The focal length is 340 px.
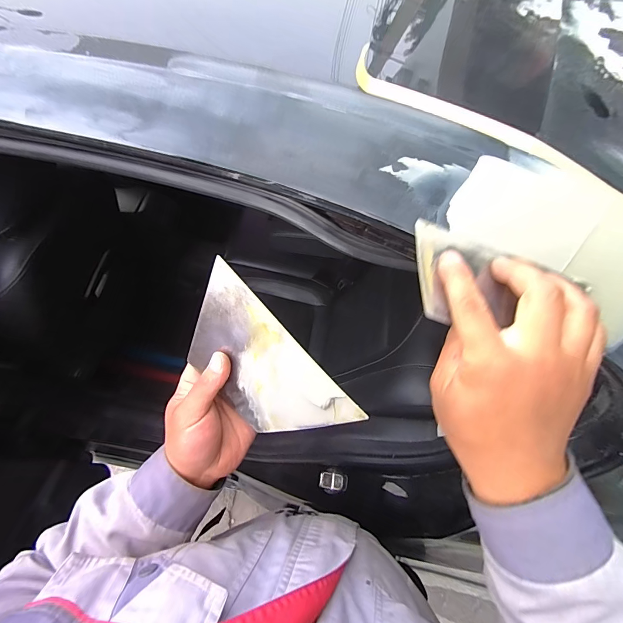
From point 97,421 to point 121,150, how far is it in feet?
3.951

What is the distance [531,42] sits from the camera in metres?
0.294

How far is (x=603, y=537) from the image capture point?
21.5 centimetres

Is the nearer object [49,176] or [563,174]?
[563,174]

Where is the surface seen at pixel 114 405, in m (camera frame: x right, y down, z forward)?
(-0.720, 0.341, 1.250)

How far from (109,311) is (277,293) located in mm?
574

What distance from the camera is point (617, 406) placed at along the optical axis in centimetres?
36.6

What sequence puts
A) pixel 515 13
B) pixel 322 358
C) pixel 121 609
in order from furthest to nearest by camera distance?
1. pixel 322 358
2. pixel 515 13
3. pixel 121 609

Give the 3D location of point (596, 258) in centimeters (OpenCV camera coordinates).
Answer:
(21.7, -4.0, 26.1)

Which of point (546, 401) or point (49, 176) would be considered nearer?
point (546, 401)

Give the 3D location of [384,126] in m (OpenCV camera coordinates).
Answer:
(0.053, -0.133, 0.247)

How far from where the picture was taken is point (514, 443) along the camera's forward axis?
0.210 m

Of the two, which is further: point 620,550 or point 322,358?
point 322,358

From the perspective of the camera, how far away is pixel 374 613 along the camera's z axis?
28.3 centimetres

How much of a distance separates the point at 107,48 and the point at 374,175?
0.755 ft

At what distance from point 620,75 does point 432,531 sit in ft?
1.961

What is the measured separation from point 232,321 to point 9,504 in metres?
0.894

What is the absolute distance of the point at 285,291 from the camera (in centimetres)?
119.0

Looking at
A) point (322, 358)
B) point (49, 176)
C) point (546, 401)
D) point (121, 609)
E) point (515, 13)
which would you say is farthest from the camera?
point (322, 358)

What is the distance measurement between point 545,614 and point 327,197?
314 millimetres

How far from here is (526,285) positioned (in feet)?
0.723

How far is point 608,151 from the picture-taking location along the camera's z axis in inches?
11.08

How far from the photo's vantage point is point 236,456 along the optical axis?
337 millimetres
